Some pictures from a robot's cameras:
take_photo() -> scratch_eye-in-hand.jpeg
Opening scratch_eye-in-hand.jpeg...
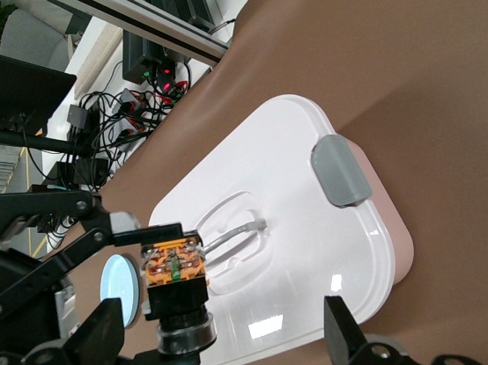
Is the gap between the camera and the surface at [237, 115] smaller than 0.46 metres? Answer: No.
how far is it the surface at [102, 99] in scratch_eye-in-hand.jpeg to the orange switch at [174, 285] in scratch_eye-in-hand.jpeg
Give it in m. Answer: 1.039
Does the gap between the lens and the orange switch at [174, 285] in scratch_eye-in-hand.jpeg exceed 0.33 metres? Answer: No.
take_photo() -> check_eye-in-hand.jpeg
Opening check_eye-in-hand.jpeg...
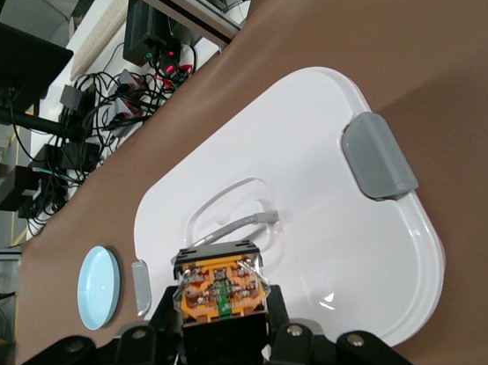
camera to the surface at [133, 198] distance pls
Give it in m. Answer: 0.767
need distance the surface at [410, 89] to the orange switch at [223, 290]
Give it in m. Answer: 0.354
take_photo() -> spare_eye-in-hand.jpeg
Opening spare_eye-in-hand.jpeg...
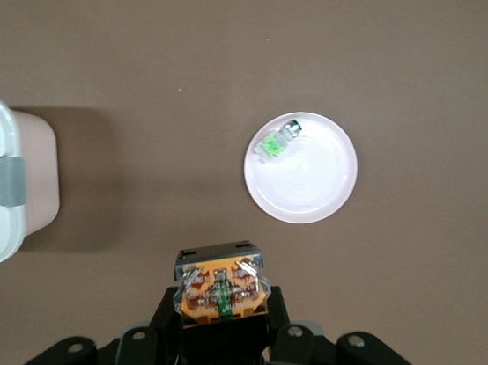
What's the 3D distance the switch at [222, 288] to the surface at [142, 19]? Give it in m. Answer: 0.555
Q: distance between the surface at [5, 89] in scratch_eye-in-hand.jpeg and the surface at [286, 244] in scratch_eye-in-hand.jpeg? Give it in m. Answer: 0.922
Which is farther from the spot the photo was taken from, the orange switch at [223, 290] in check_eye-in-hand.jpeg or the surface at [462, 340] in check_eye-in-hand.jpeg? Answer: surface at [462, 340] in check_eye-in-hand.jpeg
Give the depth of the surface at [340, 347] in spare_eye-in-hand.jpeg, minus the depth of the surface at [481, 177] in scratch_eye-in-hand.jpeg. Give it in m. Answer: -0.244
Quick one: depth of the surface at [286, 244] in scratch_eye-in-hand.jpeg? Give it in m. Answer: 0.329
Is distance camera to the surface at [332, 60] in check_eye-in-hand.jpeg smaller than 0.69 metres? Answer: Yes.
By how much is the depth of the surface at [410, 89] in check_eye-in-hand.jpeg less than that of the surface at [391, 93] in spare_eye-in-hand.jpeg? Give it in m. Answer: 0.173
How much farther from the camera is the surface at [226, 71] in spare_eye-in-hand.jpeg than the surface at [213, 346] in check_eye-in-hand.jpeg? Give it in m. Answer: 0.440
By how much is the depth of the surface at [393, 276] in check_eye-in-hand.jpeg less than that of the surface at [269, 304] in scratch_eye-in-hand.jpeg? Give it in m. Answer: 0.115
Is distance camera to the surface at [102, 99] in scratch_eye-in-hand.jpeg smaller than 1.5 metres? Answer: Yes.
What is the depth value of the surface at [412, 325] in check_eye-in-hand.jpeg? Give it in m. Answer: 0.213
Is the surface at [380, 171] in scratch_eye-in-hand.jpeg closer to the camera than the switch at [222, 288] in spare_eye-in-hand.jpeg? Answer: No.
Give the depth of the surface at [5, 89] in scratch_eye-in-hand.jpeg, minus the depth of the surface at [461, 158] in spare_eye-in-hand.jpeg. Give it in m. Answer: 0.324
